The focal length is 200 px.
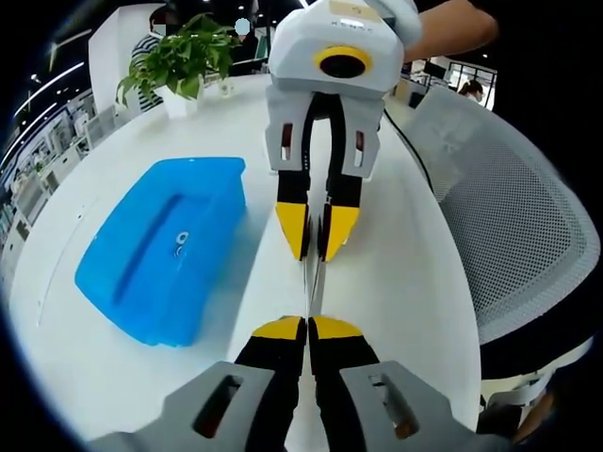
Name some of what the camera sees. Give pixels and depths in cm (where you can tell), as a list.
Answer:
- container (142, 301): 12.1 cm
- mesh chair (508, 236)
- tweezers (315, 282): 15.0 cm

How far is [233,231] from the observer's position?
178mm

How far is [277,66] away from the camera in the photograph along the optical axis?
8.0 centimetres

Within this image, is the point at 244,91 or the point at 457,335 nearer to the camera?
the point at 457,335

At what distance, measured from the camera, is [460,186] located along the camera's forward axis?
23.0 cm

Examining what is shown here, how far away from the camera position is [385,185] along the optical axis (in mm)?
241

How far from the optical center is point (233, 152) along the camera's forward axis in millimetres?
286

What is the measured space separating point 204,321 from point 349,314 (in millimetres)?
108

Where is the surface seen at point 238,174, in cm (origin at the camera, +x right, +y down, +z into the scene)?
(-5.9, -4.6, 16.4)

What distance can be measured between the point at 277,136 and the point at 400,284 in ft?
0.494

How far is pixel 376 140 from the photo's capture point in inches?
5.03

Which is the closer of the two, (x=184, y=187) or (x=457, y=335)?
(x=457, y=335)

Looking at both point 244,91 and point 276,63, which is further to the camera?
point 244,91

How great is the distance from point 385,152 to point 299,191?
246 mm

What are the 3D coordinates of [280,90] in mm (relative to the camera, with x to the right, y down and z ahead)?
(-17, -90, 109)

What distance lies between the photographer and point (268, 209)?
20.2cm

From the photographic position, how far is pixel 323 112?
0.138 m

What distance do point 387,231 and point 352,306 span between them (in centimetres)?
8.8
